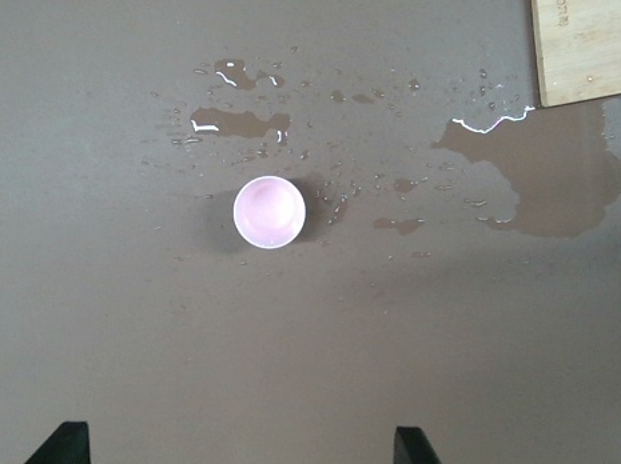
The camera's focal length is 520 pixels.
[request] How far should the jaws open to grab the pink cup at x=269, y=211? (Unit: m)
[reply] 0.078 m
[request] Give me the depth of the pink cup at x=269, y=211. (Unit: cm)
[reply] 59.1 cm
